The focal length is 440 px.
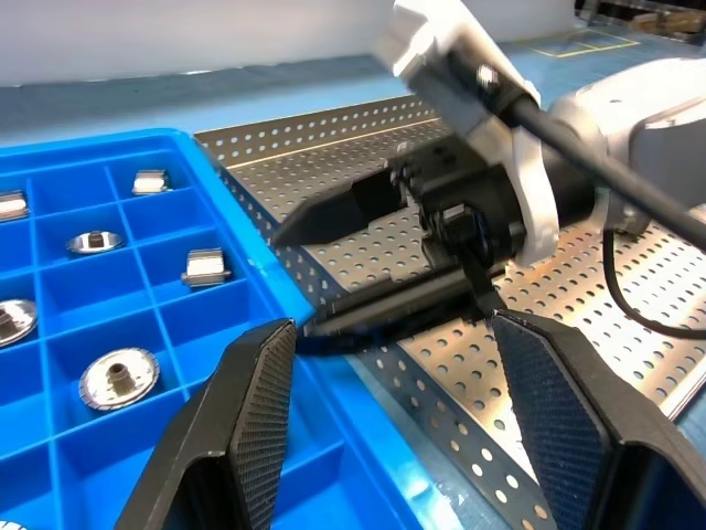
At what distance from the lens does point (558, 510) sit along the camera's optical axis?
0.244 feet

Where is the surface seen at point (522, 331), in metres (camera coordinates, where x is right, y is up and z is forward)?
(0.035, -0.013, 0.090)

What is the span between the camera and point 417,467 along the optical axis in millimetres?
158

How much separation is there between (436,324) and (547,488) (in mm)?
91

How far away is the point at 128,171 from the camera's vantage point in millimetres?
316

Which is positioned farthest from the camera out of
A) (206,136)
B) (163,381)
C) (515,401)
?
(206,136)

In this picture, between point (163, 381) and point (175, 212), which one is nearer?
point (163, 381)

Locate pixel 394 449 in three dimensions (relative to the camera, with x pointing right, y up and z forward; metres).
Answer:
(0.015, -0.068, 0.162)

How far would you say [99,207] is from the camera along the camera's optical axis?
0.27 meters

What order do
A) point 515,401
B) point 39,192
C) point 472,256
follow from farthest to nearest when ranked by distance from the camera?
1. point 39,192
2. point 472,256
3. point 515,401

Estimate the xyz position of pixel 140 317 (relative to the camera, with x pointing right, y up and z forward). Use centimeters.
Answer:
(-10.9, -2.5, 22.3)

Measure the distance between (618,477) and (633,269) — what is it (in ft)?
1.20

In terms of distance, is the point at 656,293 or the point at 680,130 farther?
the point at 656,293

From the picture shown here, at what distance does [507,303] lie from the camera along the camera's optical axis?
1.043 feet

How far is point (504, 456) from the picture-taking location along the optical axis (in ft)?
0.61

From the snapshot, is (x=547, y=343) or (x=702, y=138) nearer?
(x=547, y=343)

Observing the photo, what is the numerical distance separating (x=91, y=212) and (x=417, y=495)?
248 millimetres

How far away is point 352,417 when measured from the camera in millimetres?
168

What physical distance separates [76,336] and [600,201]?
247 millimetres

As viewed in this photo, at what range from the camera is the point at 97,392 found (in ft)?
0.65

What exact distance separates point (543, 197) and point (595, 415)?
4.34 inches

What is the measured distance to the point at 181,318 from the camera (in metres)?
0.23

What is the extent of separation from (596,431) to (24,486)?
21.4 centimetres
